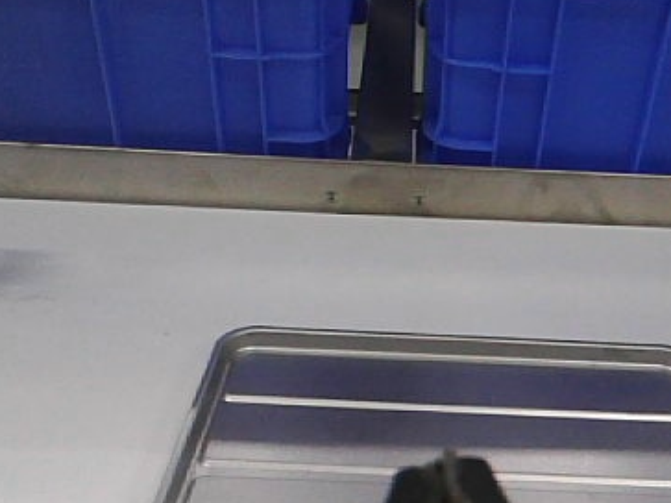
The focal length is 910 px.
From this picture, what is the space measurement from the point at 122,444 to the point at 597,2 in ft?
1.145

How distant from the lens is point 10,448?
1.294 feet

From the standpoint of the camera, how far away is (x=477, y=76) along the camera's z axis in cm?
55.2

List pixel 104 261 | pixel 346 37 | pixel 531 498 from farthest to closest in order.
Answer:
1. pixel 346 37
2. pixel 104 261
3. pixel 531 498

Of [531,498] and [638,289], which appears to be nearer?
[531,498]

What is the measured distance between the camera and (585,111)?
0.558 metres

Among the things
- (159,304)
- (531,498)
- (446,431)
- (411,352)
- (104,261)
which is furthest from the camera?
(104,261)

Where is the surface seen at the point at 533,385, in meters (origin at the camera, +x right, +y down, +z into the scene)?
(0.094, 0.064, 0.427)

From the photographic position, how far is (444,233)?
57.2cm

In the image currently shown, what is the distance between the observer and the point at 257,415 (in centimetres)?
40.9

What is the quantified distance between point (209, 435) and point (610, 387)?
0.617ft

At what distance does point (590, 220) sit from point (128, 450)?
0.336 meters

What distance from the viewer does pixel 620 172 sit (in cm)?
57.5

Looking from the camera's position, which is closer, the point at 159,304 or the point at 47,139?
the point at 159,304

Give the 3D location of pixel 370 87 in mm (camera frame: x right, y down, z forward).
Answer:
(26, -119, 670)

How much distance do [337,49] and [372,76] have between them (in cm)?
11.7

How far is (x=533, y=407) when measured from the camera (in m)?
0.411

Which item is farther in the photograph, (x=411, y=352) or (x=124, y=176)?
(x=124, y=176)

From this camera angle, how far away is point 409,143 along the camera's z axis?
0.600 m

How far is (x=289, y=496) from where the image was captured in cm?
36.2

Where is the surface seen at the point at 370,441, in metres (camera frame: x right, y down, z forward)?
(0.015, 0.082, 0.391)

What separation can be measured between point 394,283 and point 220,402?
141 mm

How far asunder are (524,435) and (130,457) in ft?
0.552
